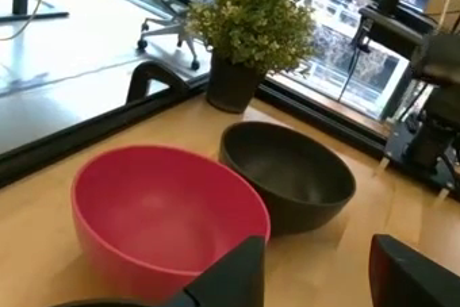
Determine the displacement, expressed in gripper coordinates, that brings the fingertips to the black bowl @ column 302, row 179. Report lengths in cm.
right by 2.2 cm, down by 13.0 cm, forward by 40.0 cm
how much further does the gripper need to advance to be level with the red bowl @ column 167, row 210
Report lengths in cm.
26.5 cm
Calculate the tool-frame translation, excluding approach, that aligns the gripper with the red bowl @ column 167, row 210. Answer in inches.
left by 4.3 in, down by 4.3 in
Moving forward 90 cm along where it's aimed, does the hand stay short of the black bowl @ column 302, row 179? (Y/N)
N
